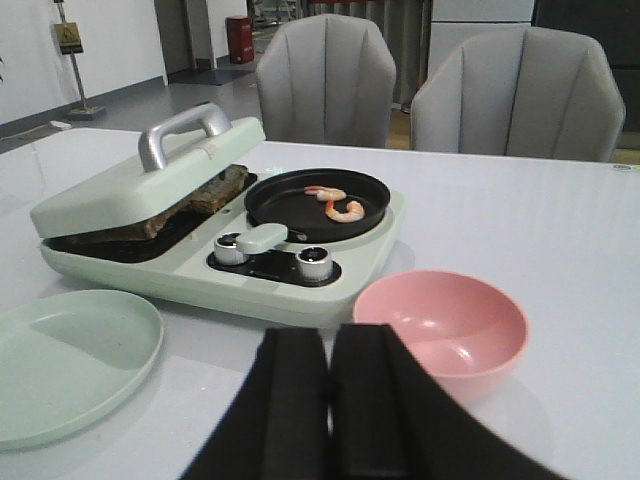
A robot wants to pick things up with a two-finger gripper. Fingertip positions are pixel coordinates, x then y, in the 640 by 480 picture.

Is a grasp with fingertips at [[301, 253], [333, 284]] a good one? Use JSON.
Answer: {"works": true}

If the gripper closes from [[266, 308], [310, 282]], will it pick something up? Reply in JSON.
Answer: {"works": false, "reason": "misses"}

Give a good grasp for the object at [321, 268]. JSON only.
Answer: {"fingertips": [[284, 270], [343, 268]]}

